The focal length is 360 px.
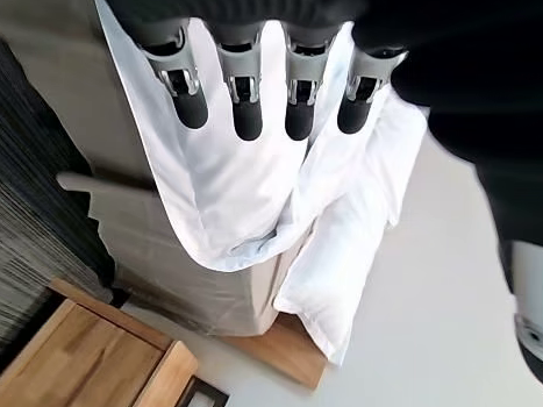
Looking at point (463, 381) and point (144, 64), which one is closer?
point (144, 64)

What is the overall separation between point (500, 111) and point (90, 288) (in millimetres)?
1251

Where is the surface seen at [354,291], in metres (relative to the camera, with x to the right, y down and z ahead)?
(0.252, 0.268, 1.085)

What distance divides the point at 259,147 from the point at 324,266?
2.440 ft

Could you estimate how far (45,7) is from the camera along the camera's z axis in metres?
0.31

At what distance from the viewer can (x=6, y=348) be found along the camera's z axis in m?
0.95

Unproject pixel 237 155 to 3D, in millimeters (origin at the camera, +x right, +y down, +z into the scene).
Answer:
(-30, -43, 331)

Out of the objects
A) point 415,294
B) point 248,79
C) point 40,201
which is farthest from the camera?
point 415,294

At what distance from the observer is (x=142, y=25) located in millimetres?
92

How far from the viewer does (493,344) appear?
1116mm

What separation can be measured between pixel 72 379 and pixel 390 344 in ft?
2.88

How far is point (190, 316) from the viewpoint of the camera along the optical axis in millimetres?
1166

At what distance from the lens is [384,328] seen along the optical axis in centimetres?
116.3

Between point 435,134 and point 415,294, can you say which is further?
point 415,294

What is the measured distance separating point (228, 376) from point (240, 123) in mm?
1100

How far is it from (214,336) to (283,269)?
0.44 metres

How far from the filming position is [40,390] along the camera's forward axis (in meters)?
0.85

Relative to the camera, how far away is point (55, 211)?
36.21 inches

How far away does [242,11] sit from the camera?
0.240 feet

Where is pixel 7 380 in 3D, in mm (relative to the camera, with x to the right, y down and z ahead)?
(-596, 403, 863)

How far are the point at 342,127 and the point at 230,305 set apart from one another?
0.77m

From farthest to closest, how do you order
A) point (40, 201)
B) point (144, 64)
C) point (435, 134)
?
point (40, 201)
point (144, 64)
point (435, 134)
